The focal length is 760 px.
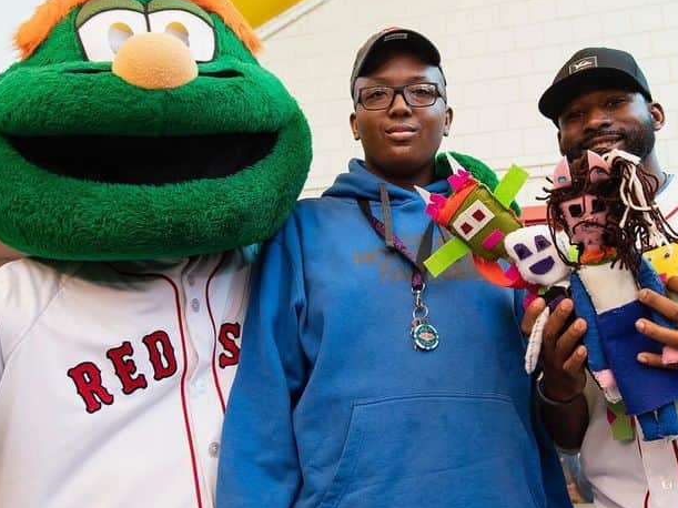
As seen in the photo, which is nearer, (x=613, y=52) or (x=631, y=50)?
(x=613, y=52)

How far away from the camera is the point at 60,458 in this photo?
42.8 inches

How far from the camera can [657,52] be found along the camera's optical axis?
13.4 ft

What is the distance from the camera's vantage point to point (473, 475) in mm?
1078

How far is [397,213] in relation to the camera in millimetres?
1325

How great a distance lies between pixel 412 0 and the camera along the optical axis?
459 cm

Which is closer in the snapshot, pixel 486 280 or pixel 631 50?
pixel 486 280

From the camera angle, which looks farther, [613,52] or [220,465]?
[613,52]

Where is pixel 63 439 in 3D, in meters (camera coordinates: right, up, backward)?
(-0.40, -0.27, -1.10)

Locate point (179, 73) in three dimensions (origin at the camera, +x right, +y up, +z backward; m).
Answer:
(-0.24, 0.27, -1.15)

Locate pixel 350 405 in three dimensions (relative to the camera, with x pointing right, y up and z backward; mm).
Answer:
(16, -223, -1104)

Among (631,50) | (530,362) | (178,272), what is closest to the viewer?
(530,362)

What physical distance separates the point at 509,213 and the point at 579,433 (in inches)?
15.9

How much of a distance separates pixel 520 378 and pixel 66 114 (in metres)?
0.81

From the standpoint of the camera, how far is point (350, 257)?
1.25m

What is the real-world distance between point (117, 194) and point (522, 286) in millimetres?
618

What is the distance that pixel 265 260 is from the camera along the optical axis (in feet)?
4.17

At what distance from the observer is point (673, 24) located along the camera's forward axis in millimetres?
4119

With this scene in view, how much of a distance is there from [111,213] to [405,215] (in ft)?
1.63

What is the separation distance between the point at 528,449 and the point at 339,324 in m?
0.35

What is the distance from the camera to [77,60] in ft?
4.09

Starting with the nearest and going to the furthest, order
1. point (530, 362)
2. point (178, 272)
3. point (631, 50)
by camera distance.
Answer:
point (530, 362)
point (178, 272)
point (631, 50)

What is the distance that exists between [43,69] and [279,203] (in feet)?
1.40
